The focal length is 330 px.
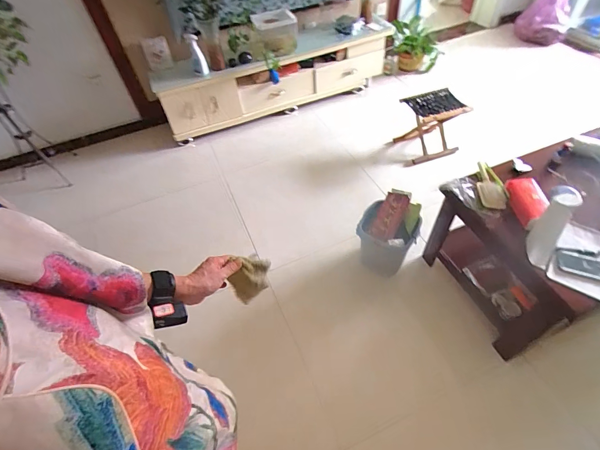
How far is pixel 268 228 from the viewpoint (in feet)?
7.288

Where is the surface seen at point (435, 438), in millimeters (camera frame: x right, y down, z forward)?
(515, 811, 1260)

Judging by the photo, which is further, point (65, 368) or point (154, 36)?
point (154, 36)

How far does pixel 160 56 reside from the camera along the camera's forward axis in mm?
2276

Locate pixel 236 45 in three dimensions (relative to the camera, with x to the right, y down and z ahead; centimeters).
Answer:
(-41.6, -117.0, 217.4)

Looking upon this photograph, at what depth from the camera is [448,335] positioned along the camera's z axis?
1.379 m

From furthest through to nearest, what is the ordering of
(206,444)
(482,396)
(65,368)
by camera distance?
(482,396), (206,444), (65,368)

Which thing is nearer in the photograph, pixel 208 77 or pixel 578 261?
pixel 578 261

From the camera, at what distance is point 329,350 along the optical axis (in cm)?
143.5

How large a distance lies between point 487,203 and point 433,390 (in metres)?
0.772

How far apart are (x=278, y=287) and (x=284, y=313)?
0.118m

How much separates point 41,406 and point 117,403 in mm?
39

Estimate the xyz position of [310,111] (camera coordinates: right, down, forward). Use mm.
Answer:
(81, -829, 2429)

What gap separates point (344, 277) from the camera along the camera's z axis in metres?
1.515

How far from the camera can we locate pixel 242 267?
2.146 feet

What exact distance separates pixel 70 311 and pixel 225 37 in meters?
2.351

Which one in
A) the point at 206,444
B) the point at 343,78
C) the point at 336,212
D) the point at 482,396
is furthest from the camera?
the point at 343,78

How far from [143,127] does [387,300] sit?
2.093 meters

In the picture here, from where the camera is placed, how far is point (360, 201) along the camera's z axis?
83.38 inches

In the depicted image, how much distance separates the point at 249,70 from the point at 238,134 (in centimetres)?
40.7

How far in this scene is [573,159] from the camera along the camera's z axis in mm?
1285

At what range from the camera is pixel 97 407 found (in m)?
0.195

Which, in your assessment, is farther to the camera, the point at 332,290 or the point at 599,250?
the point at 332,290
